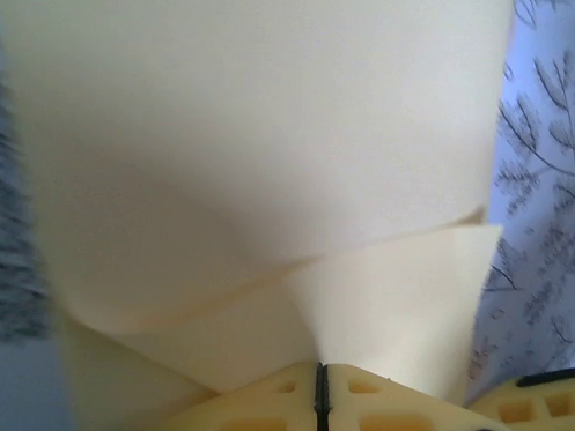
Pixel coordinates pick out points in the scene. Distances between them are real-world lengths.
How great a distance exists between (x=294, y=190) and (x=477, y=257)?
6.6 centimetres

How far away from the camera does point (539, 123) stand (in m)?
0.126

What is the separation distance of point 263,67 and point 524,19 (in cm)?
7.9

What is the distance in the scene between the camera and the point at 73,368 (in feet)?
0.217

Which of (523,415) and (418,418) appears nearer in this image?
(418,418)

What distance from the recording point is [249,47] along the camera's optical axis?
7.1 centimetres

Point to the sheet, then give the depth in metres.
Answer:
[251,114], 0.074 metres

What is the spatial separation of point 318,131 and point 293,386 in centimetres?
4.6

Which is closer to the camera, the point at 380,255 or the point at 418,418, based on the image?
the point at 418,418

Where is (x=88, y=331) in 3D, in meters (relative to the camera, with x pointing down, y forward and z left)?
(0.017, 0.066, 0.029)

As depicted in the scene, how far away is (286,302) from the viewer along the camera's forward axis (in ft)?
0.281

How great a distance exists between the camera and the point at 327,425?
0.065m

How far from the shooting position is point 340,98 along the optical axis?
0.083 metres

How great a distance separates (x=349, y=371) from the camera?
8.3cm

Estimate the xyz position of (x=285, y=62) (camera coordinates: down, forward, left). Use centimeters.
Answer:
(-2.5, 7.5, 0.0)

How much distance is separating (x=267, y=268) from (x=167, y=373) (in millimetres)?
24

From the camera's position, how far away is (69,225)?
62 mm

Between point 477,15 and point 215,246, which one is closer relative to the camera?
point 215,246
